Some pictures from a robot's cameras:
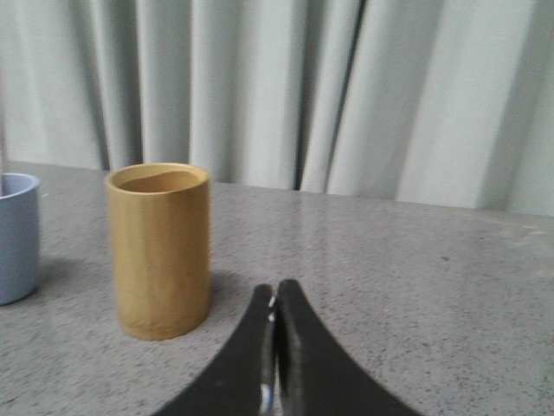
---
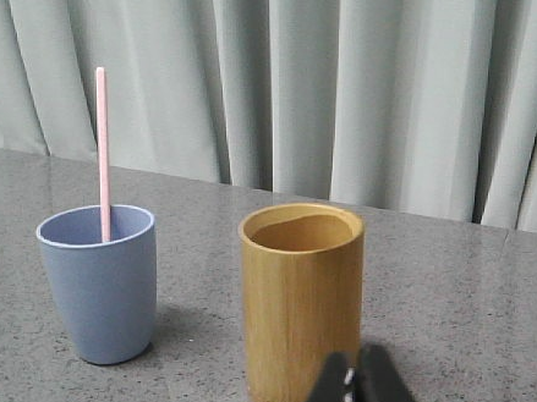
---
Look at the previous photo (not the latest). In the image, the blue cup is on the left.
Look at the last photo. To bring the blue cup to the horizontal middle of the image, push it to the right.
